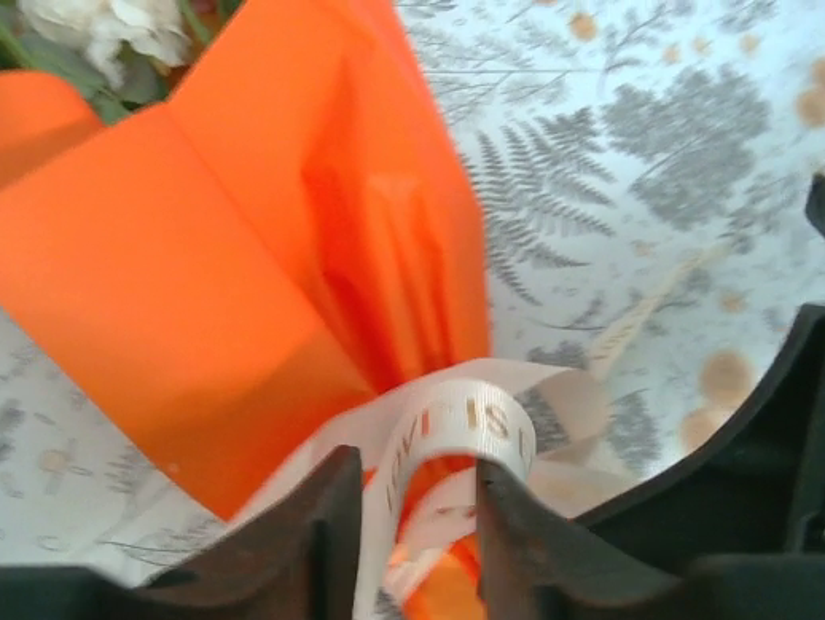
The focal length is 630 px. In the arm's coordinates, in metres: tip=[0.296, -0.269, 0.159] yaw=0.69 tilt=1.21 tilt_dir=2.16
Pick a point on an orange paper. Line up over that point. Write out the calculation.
Orange paper: at (242, 258)
Going straight down, the gripper lands at: (333, 523)
Gap right in the image ≈ -0.046 m
Gap up in the image ≈ 0.064 m
Image right, in the arm's axes = (cos(yaw), sin(yaw)) = (cos(0.69), sin(0.69)) = (0.771, 0.637)
Image up, in the arm's axes = (-sin(yaw), cos(yaw)) = (-0.637, 0.771)
Move = gap right * image right + gap up * image up = -0.046 * (0.771, 0.637) + 0.064 * (-0.637, 0.771) = (-0.076, 0.020) m
New position = tip + move = (0.296, -0.269) + (-0.076, 0.020) = (0.220, -0.249) m
Distance to move = sqrt((-0.076)^2 + 0.020^2) = 0.079 m
Lined up already (within 0.02 m)? 0.079 >= 0.02, so no
